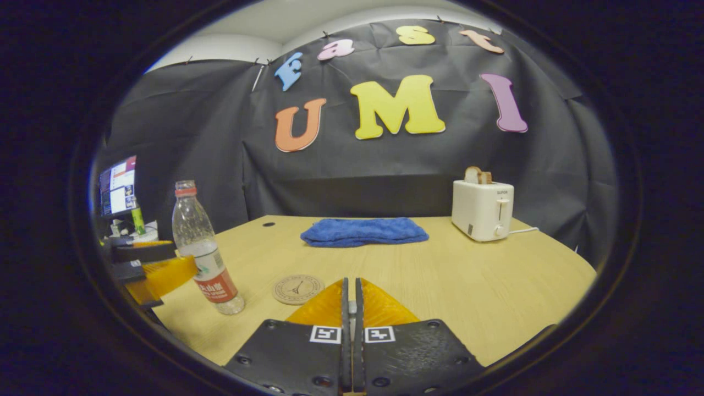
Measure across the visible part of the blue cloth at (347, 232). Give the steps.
Actual size ≈ 35.9 cm
Endpoints: (302, 233), (424, 231)
Size in the image = sqrt((424 - 302)^2 + (233 - 231)^2) = 122 px
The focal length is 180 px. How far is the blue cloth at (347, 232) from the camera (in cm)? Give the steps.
Distance from the camera = focal length * actual size / size in the image = 180 * 35.9 / 122 = 53.0 cm
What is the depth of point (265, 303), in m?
0.22
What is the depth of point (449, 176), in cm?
57.4
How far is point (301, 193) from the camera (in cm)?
81.5
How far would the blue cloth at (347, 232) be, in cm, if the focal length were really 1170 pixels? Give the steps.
Distance from the camera = focal length * actual size / size in the image = 1170 * 35.9 / 122 = 344.3 cm
